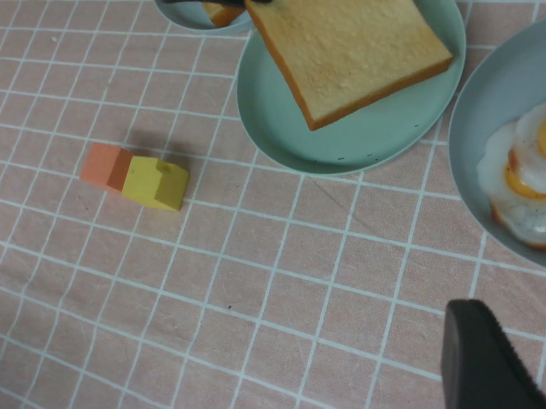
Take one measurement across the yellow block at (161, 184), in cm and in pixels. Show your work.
Actual size ≈ 4.8 cm
Edge pixels: (127, 175), (184, 191)
Size in the image = sqrt((184 - 127)^2 + (191 - 175)^2) = 59 px
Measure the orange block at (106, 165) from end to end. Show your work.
Actual size ≈ 3.8 cm
Edge pixels: (99, 187), (113, 145)
Size in the image = sqrt((113 - 99)^2 + (187 - 145)^2) = 44 px
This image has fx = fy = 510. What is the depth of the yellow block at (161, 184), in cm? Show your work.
Distance = focal length * actual size / size in the image = 510 * 4.8 / 59 = 41.5 cm
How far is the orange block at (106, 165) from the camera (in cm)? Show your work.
Distance = focal length * actual size / size in the image = 510 * 3.8 / 44 = 44.0 cm
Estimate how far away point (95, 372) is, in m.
0.429
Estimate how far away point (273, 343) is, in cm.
37.9
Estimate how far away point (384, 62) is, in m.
0.372
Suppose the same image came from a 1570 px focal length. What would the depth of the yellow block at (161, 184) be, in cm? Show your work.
Distance = focal length * actual size / size in the image = 1570 * 4.8 / 59 = 127.7 cm
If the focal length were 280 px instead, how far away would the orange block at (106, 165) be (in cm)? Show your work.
Distance = focal length * actual size / size in the image = 280 * 3.8 / 44 = 24.2 cm
